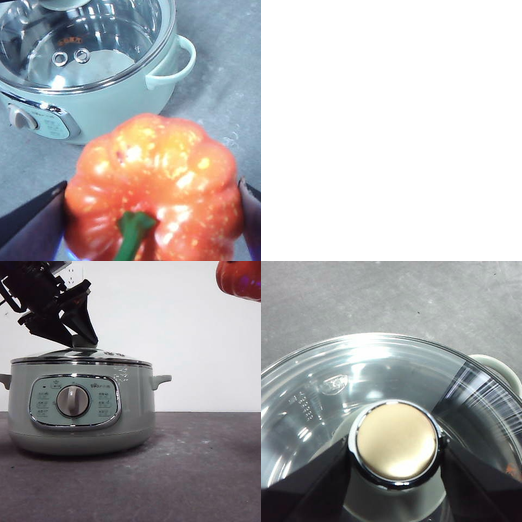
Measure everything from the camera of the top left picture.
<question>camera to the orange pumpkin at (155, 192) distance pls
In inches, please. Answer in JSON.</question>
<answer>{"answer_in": 4.0}</answer>
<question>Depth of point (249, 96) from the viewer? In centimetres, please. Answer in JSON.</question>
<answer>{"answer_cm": 42.7}</answer>
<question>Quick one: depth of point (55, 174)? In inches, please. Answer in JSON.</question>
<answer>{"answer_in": 15.9}</answer>
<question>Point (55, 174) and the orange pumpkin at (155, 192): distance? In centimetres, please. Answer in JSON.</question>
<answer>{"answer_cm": 32.4}</answer>
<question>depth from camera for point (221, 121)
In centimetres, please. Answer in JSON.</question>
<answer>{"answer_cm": 41.2}</answer>
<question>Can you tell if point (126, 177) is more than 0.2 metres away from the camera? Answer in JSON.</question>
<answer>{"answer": false}</answer>
